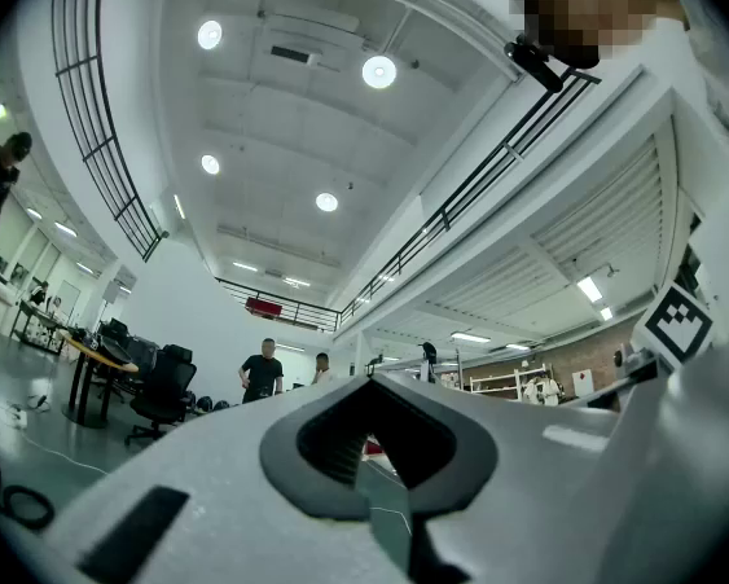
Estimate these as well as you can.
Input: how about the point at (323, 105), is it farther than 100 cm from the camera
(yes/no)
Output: yes
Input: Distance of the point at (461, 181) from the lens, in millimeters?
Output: Looks like 2689 mm.
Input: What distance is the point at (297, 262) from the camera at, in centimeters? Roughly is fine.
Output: 792 cm.
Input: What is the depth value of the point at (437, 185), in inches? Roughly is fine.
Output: Estimated at 130 in.
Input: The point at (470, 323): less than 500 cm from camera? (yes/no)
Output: yes
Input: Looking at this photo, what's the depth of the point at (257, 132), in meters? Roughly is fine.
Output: I'd estimate 3.53 m.
